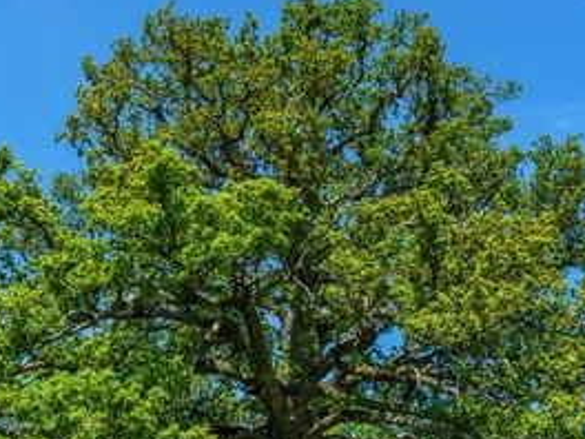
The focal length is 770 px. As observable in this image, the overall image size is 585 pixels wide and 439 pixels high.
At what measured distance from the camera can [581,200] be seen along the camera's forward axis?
1809 cm

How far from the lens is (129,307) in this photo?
14.8 metres

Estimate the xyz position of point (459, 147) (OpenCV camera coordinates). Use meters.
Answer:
(4.13, -1.75, 19.05)

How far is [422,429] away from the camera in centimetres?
1473

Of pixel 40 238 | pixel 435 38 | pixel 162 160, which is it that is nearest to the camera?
pixel 162 160

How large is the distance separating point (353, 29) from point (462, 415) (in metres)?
10.2

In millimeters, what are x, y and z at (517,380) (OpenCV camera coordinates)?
(4087, 2912, 13629)

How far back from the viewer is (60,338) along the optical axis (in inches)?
548

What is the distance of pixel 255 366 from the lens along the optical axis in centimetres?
1728

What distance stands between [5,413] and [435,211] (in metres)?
8.28

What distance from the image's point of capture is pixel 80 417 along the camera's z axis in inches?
456

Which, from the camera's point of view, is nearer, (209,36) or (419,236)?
(419,236)

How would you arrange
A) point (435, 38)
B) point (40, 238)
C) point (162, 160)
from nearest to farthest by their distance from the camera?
1. point (162, 160)
2. point (40, 238)
3. point (435, 38)

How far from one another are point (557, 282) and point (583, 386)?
6.72 feet

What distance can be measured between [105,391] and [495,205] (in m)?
9.78

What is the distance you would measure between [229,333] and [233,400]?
3069mm

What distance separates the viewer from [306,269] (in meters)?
17.6

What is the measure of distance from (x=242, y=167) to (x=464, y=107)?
5818 mm

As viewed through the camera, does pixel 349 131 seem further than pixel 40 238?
Yes

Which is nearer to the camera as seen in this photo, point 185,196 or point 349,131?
point 185,196

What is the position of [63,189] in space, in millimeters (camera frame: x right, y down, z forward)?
(-5461, -685, 18696)

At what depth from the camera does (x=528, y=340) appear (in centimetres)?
1415

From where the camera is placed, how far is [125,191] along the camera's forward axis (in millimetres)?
14145
